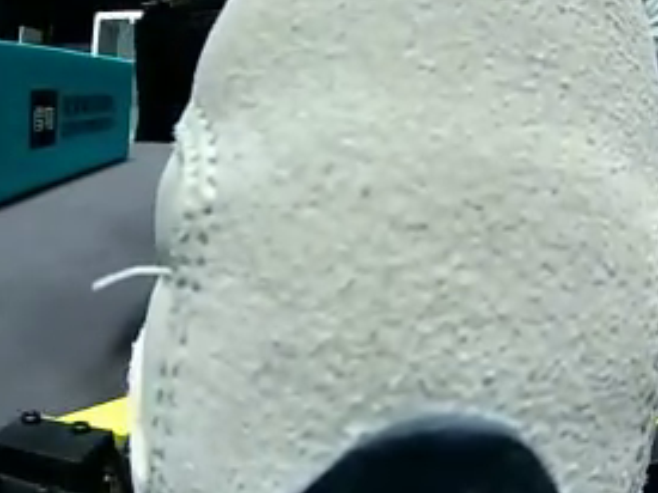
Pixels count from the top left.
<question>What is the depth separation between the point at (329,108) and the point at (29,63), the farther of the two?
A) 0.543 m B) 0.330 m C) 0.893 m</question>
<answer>B</answer>
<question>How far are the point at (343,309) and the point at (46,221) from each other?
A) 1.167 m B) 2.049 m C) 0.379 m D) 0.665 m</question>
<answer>C</answer>
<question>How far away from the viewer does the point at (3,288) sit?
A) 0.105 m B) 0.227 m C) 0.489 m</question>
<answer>B</answer>
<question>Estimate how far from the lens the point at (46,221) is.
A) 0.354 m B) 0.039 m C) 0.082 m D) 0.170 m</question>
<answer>A</answer>
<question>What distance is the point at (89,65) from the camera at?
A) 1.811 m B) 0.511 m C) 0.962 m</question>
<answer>B</answer>
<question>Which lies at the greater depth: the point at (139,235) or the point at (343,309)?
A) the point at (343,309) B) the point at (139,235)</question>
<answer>B</answer>
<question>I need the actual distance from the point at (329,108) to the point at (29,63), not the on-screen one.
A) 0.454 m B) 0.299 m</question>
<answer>A</answer>
